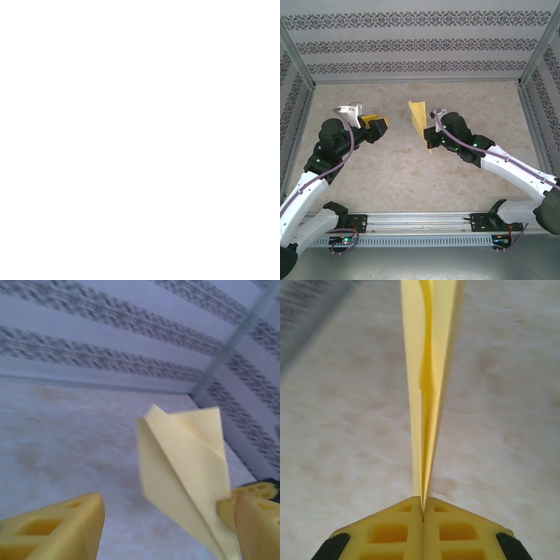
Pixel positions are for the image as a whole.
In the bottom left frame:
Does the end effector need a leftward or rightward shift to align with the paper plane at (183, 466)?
right
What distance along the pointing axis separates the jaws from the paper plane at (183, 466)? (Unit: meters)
0.13
